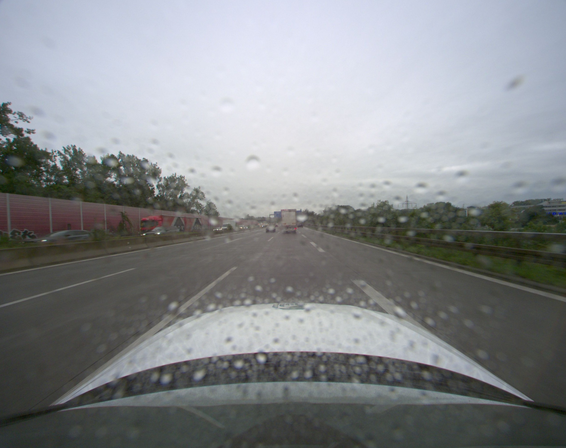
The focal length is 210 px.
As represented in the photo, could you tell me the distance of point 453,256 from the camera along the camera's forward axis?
7.61 meters

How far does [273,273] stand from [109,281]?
4660 millimetres

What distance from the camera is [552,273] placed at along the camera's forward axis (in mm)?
4962

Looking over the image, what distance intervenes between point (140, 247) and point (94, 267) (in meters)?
7.40

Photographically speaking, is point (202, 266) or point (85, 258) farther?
point (85, 258)

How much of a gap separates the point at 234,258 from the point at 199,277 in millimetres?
3436

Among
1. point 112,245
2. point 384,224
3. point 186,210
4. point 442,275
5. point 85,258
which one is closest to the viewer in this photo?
point 442,275

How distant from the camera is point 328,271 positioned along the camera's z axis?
22.1ft

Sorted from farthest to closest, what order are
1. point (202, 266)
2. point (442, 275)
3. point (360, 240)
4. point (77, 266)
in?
1. point (360, 240)
2. point (77, 266)
3. point (202, 266)
4. point (442, 275)

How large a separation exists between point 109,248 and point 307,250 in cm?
1179

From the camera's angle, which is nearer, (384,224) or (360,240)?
(360,240)

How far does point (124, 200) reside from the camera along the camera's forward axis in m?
43.0

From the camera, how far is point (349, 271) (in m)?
6.63

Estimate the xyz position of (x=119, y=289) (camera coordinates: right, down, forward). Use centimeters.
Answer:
(-408, 160, 516)

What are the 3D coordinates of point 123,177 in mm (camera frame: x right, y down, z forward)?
(-49131, -13216, 63573)

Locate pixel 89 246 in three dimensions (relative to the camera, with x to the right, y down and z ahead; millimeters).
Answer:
(-10613, 1260, 11394)

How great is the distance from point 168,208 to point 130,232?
2195cm

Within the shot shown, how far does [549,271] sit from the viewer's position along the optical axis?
515 centimetres

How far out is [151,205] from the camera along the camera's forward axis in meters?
51.6

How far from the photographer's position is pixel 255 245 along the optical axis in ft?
52.5

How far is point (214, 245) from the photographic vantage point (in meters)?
16.7

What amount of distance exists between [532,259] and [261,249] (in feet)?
36.4
